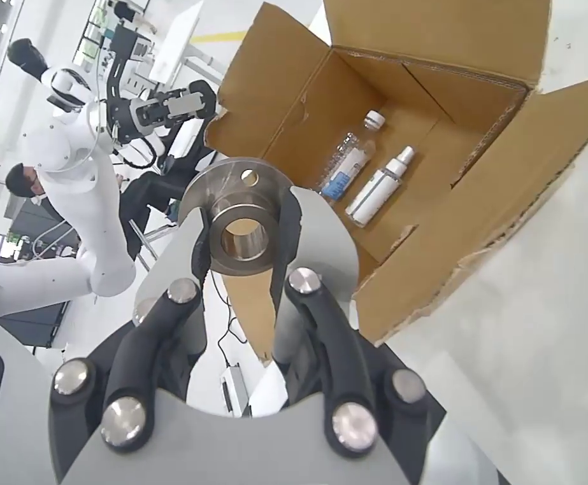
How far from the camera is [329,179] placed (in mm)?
549

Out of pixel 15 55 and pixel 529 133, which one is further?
pixel 15 55

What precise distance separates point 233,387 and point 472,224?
1518 mm

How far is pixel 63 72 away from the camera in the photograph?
4.972 ft

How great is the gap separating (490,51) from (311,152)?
1.069ft

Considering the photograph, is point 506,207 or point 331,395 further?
point 506,207

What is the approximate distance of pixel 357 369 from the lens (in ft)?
0.233

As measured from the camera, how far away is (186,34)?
1.748 m

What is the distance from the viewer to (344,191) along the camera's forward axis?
57.2 cm

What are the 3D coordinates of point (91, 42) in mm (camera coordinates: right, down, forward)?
(-3799, -3764, 4926)

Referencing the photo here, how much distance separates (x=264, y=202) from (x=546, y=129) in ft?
0.704

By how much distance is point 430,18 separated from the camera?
0.273m

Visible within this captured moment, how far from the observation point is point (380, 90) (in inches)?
20.08

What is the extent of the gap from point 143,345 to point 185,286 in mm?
21

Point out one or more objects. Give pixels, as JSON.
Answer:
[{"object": "metal ring", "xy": [232, 190]}]

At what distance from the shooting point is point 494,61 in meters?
0.252

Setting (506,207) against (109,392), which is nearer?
(109,392)

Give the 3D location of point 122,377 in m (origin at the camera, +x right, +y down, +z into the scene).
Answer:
(-0.036, 0.029, 0.061)
